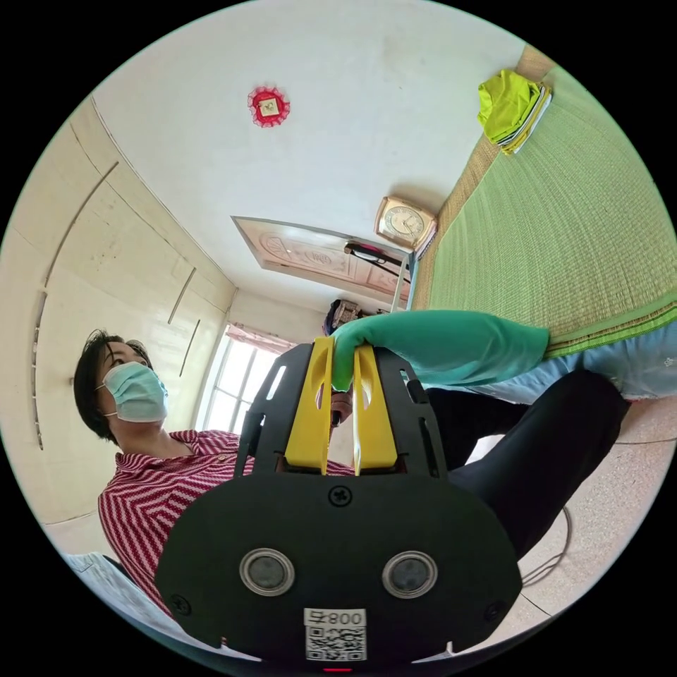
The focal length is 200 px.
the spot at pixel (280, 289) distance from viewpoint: 9.6 feet.
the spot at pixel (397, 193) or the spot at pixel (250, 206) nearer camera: The spot at pixel (397, 193).
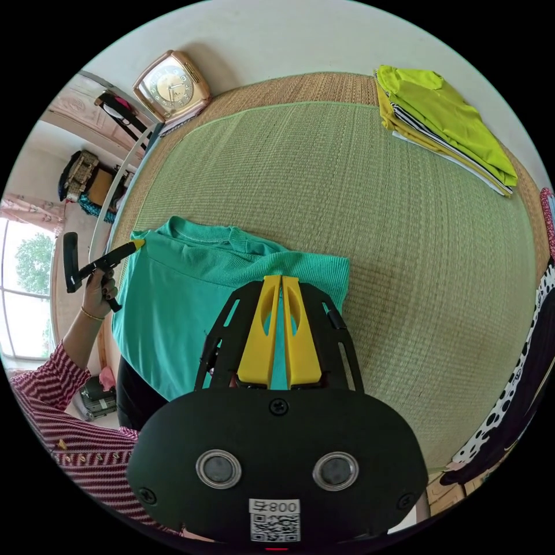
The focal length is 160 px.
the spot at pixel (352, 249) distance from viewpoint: 0.6 feet.
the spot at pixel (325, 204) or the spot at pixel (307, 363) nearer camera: The spot at pixel (307, 363).
